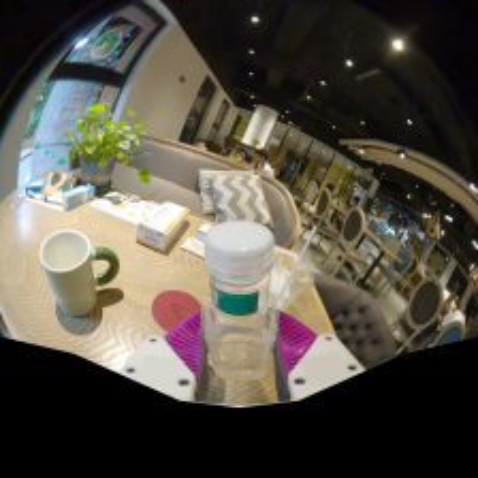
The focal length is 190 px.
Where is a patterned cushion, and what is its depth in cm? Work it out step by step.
Position in the image: (235, 197)
Endpoints: (214, 201), (265, 201)
Size in pixels = 265 − 214 = 51 px
Physical size ≈ 35.3 cm
Distance = focal length × physical size ÷ size in pixels = 190 × 35.3 ÷ 51 = 131.5 cm
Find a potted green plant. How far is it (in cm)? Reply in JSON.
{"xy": [101, 141], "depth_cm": 35.9}
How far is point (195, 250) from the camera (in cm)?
43.5
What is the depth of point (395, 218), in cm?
492.5
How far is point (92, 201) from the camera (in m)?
0.414
